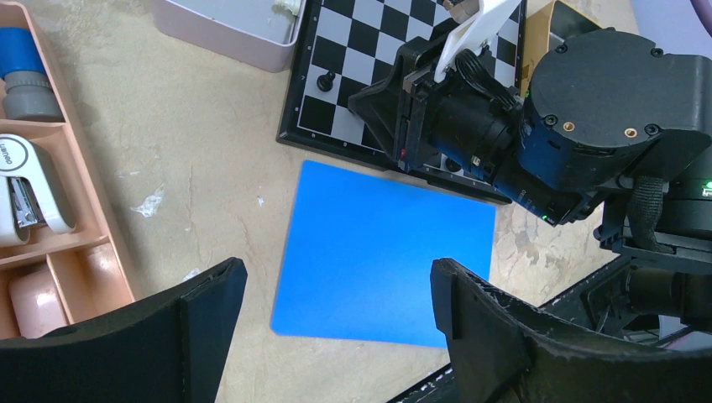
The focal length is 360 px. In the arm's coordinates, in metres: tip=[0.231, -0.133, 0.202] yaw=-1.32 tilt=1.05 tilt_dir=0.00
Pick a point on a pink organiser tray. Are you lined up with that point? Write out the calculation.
Pink organiser tray: pixel (91, 189)
Where the gripper would land if lowered vertically: (265, 264)
Gap right in the picture ≈ -0.124 m
Gap up in the picture ≈ 0.048 m
Picture right, in the arm's axes = (cos(yaw), sin(yaw)) = (cos(-1.32), sin(-1.32)) = (0.248, -0.969)
Picture up, in the arm's axes = (-sin(yaw), cos(yaw)) = (0.969, 0.248)
Move = gap right × picture right + gap up × picture up = -0.124 × (0.248, -0.969) + 0.048 × (0.969, 0.248) = (0.016, 0.132) m
New position = tip + move = (0.231, -0.133) + (0.016, 0.132) = (0.247, -0.001) m
Distance to move = √(0.016² + 0.132²) = 0.133 m
Lined up (within 0.02 m)? 0.133 ≥ 0.02, so no
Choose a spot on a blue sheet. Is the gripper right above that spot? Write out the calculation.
Blue sheet: pixel (382, 252)
Where the gripper would land if lowered vertically: (265, 264)
Gap right in the picture ≈ 0.113 m
Gap up in the picture ≈ 0.012 m
Picture right, in the arm's axes = (cos(yaw), sin(yaw)) = (cos(-1.32), sin(-1.32)) = (0.248, -0.969)
Picture up, in the arm's axes = (-sin(yaw), cos(yaw)) = (0.969, 0.248)
Move = gap right × picture right + gap up × picture up = 0.113 × (0.248, -0.969) + 0.012 × (0.969, 0.248) = (0.040, -0.107) m
New position = tip + move = (0.231, -0.133) + (0.040, -0.107) = (0.271, -0.240) m
Distance to move = √(0.040² + (-0.107)²) = 0.114 m
Lined up (within 0.02 m)? 0.114 ≥ 0.02, so no
